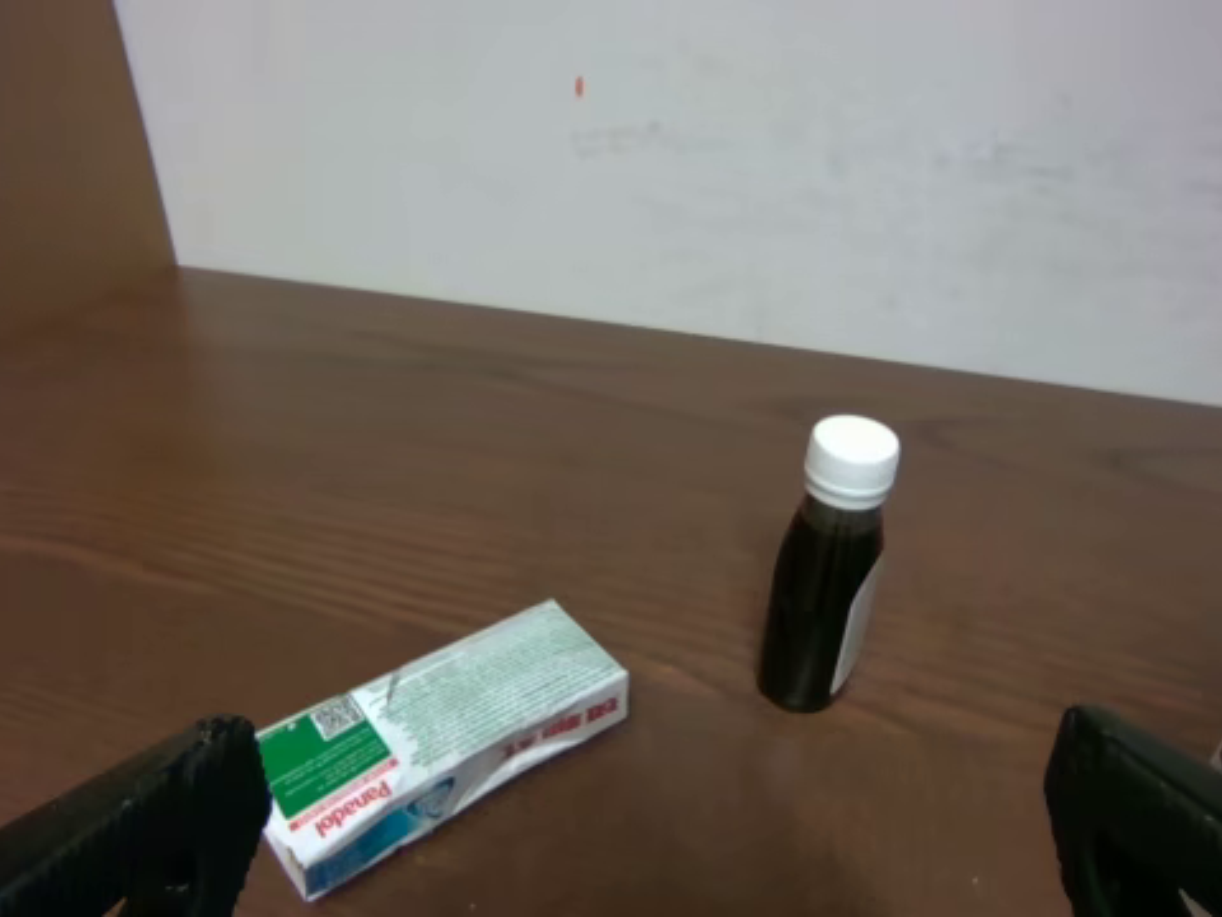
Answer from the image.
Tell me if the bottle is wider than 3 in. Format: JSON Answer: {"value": false}
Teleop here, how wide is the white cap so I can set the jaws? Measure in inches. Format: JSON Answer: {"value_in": 1.2}
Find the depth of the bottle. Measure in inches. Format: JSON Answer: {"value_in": 11.3}
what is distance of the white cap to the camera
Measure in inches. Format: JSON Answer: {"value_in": 10.7}
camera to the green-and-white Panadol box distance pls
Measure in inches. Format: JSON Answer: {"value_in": 10.0}
